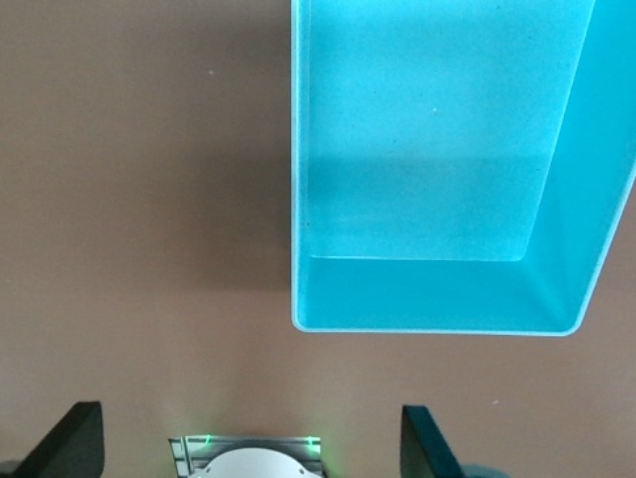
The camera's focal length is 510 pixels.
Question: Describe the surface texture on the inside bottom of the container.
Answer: It looks finely speckled, with a few tiny light specks on it.

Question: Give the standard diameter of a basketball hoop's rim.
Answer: A standard basketball rim is 18 inches, or about 46 centimetres, across on the inside.

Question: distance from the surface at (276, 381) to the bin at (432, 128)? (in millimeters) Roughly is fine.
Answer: About 341 mm

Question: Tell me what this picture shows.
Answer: An empty bright blue plastic bin sits on a plain brown surface, with dark gripper fingers and a rounded white part with green lights at the bottom edge.

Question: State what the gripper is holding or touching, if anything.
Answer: The gripper isn't visibly holding anything; its dark fingers are apart with nothing between their tips.

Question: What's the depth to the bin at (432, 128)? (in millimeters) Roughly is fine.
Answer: About 445 mm

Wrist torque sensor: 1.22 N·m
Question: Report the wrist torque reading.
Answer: The wrist torque reading is 1.22 N·m.

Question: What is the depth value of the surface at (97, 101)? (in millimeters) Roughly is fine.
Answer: About 425 mm

